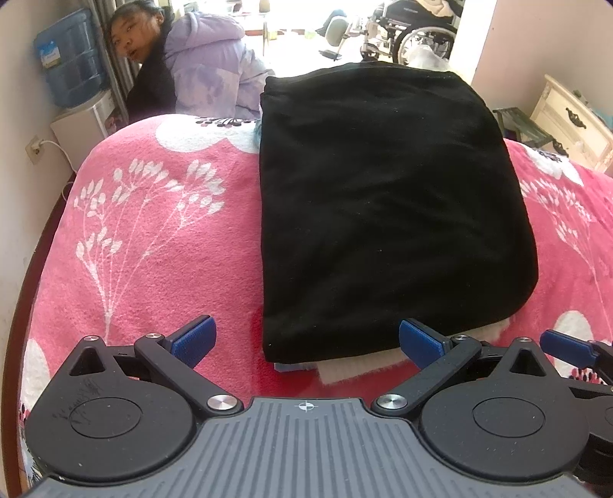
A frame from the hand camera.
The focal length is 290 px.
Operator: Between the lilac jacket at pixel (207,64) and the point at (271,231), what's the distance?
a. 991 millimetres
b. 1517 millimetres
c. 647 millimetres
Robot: c. 647 millimetres
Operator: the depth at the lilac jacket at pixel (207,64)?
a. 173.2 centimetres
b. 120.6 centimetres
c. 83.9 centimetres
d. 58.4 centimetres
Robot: d. 58.4 centimetres
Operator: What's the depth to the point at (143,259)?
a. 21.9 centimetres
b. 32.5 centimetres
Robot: a. 21.9 centimetres
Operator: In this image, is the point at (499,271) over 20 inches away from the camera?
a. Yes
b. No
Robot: b. No
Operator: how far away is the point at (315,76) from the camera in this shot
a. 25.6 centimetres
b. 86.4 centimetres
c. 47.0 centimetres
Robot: a. 25.6 centimetres
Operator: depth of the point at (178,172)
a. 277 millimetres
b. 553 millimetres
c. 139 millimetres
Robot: a. 277 millimetres
